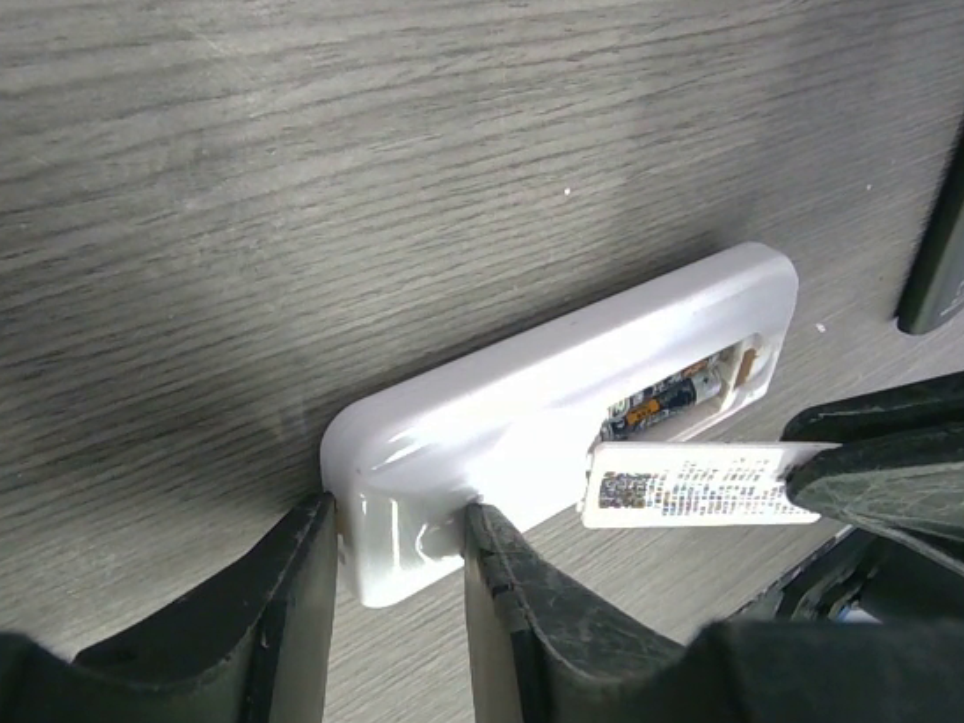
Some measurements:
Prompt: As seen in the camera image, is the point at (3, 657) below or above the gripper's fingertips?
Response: below

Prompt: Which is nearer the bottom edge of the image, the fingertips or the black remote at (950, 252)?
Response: the fingertips

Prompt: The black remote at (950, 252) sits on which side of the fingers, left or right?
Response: right

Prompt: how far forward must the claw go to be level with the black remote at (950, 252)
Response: 13.7 cm

